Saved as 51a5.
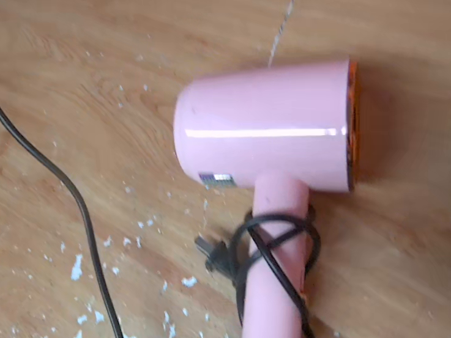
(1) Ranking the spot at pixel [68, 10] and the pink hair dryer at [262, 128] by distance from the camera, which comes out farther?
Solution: spot at pixel [68, 10]
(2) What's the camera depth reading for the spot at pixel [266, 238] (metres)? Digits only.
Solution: 0.240
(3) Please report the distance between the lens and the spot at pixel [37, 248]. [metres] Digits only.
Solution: 0.350
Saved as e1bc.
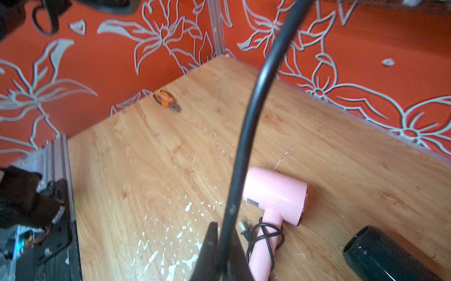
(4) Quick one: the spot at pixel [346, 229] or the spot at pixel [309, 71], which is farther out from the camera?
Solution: spot at pixel [309, 71]
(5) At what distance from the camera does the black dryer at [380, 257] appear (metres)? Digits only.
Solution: 0.232
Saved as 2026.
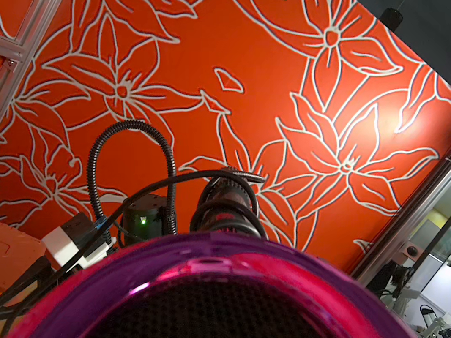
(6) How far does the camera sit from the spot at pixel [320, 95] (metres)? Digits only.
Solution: 0.736
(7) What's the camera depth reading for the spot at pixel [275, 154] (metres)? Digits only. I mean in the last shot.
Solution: 0.752
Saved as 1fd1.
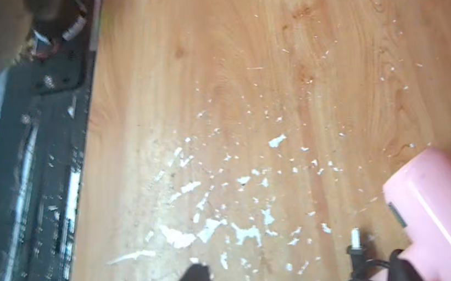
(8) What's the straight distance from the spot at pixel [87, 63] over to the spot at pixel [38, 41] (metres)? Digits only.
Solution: 0.074
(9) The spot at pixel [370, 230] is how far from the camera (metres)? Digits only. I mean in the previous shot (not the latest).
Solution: 0.800
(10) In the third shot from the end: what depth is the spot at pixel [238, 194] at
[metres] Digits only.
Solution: 0.068
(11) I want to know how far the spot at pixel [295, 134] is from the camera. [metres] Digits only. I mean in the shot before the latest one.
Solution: 0.746
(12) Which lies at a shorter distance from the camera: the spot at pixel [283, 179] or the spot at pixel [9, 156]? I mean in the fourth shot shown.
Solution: spot at pixel [283, 179]
